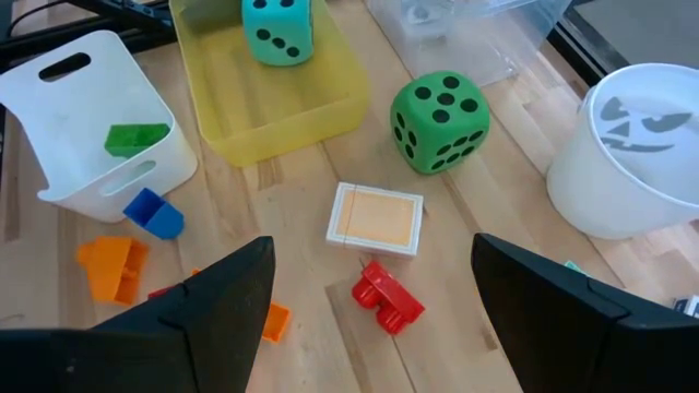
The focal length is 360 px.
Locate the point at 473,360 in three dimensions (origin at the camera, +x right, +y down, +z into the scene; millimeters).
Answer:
(114, 151, 321)

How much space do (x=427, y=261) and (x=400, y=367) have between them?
0.339ft

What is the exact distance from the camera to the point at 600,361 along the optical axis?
0.06 metres

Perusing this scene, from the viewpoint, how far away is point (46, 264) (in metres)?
0.37

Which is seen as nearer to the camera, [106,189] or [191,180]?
[106,189]

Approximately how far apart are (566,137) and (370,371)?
34.7 centimetres

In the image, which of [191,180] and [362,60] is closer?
[191,180]

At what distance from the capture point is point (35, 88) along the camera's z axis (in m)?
0.41

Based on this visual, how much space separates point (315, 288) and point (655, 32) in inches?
86.31

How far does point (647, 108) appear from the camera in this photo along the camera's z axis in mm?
352

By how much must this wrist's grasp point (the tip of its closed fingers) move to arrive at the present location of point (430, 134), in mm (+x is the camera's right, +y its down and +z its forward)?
(69, -76, 233)

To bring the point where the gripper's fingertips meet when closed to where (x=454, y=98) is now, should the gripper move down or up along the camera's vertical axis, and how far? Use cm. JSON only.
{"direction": "up", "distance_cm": 11.3}

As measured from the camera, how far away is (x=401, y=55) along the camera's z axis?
47.7 cm

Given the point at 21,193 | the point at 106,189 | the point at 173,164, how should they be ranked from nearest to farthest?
the point at 106,189
the point at 173,164
the point at 21,193

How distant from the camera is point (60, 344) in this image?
0.04 metres

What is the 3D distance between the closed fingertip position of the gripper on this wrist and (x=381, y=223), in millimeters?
254

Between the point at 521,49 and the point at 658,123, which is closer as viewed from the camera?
the point at 658,123

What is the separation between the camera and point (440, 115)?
34.4 cm

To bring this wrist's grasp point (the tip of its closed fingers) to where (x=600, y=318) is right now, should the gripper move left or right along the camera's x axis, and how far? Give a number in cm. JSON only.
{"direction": "right", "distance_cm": 3.3}

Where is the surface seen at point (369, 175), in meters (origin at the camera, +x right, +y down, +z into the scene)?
(0.025, -0.022, 0.409)

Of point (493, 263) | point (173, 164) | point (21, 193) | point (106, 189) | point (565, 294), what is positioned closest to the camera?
point (565, 294)

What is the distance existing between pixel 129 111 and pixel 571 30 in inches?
23.35

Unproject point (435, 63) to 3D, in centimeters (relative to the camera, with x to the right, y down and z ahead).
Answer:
(10.0, -14.9, 40.6)

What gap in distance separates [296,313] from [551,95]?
406mm

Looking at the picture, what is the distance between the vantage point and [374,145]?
1.397 ft

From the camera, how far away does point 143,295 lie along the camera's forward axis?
0.35m

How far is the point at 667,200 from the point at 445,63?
243 mm
